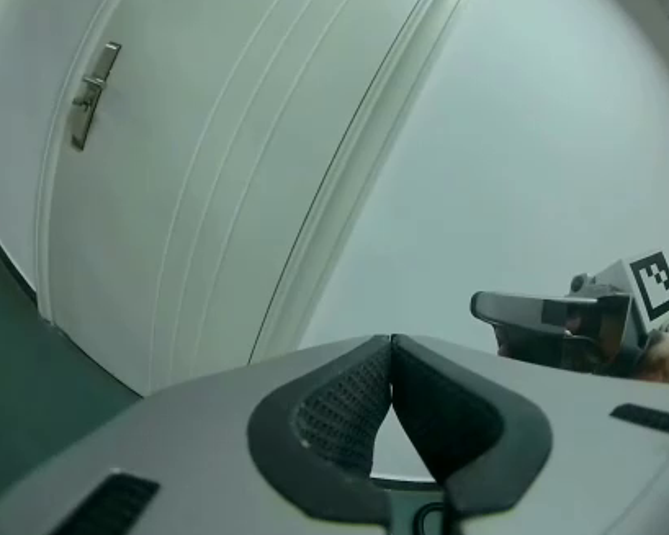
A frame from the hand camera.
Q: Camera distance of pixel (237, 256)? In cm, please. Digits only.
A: 65.6
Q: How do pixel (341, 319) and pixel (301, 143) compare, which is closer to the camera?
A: pixel (301, 143)
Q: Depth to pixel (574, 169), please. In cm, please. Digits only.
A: 46.9
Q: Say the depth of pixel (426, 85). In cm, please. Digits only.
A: 47.2
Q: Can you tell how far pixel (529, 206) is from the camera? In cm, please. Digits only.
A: 52.3
